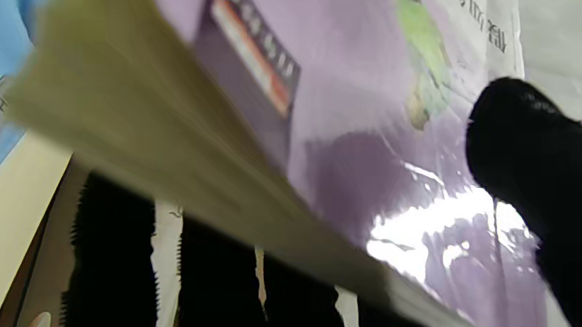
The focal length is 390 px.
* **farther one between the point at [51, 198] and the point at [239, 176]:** the point at [51, 198]
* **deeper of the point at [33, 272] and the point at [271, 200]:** the point at [33, 272]
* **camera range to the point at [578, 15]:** 27 in
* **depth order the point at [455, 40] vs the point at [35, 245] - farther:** the point at [35, 245]
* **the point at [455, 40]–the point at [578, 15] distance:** 32 in
